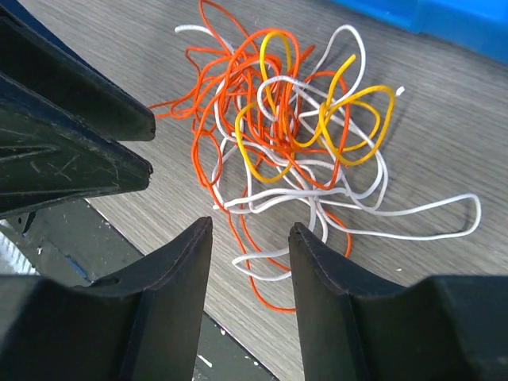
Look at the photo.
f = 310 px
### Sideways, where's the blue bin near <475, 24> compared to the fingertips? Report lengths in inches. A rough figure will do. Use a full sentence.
The lateral move that lines the hand up with the blue bin near <475, 24> is 3 inches right.

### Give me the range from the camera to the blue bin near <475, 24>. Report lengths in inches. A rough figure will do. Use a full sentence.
The blue bin near <475, 24> appears at a camera distance of 4 inches.

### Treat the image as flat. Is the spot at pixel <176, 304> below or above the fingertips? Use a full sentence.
The spot at pixel <176, 304> appears below the fingertips in the image.

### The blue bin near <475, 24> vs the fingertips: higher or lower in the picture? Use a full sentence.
The blue bin near <475, 24> is higher in the picture.

